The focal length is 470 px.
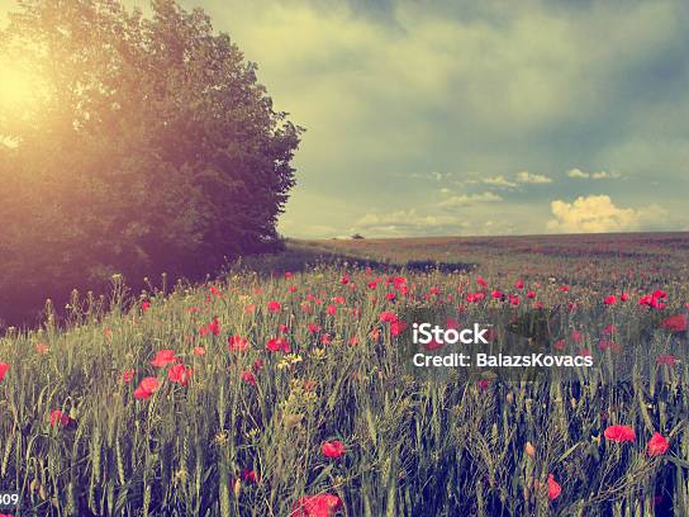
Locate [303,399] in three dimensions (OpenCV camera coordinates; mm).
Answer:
(-190, 649, 2137)

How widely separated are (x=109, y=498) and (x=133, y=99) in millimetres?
14862

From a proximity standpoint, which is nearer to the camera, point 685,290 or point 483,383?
point 483,383

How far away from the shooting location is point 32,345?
441 cm

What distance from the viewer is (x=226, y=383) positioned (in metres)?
2.63

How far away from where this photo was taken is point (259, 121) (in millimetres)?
17148

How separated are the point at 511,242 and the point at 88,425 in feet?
128

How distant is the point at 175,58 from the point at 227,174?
5193 millimetres

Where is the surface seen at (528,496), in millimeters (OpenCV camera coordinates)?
(750, 969, 1930)

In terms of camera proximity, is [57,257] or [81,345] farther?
[57,257]

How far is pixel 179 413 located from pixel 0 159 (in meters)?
14.6

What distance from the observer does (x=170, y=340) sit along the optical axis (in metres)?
4.17

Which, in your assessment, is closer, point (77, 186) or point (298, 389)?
point (298, 389)

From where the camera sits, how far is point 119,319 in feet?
15.0

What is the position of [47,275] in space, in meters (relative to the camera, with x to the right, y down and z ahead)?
(-8.43, 0.49, 12.95)

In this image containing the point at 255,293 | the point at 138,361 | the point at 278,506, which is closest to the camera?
the point at 278,506

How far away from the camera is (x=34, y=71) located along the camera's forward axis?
14539 mm

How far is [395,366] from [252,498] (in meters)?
1.43

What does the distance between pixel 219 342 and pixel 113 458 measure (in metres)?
1.45

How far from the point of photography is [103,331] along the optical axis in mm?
4630

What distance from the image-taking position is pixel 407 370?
3.08m

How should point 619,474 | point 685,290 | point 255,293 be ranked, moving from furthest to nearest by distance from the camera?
point 685,290 > point 255,293 > point 619,474

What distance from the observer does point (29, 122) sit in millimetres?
13427
